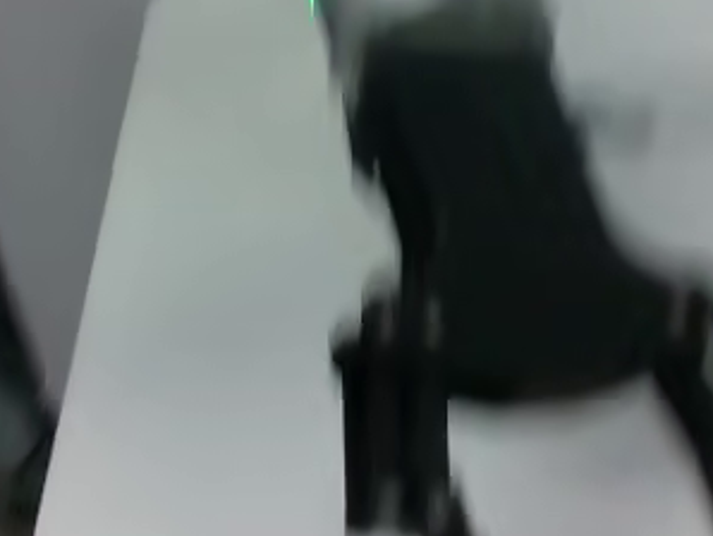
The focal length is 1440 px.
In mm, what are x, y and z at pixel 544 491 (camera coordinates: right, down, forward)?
(60, 71, 467)

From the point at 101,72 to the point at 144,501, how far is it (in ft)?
1.237

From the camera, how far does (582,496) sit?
46.4 cm

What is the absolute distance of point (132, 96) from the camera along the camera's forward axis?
0.661 meters

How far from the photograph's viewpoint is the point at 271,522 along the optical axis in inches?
18.47

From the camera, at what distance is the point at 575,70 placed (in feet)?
2.103

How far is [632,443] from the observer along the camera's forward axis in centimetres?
47.8

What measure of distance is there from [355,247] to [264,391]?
0.081m

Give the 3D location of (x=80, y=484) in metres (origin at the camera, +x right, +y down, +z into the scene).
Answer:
(-0.093, 0.073, 0.489)

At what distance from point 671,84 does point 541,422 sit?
0.669ft

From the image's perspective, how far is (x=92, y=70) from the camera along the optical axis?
31.49 inches

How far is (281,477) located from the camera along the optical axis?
18.99 inches

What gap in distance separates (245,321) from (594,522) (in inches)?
6.08

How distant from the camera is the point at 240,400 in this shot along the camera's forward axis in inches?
20.11

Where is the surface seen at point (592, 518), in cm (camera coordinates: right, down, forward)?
(7.3, 7.8, 45.8)

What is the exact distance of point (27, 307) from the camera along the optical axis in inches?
36.42
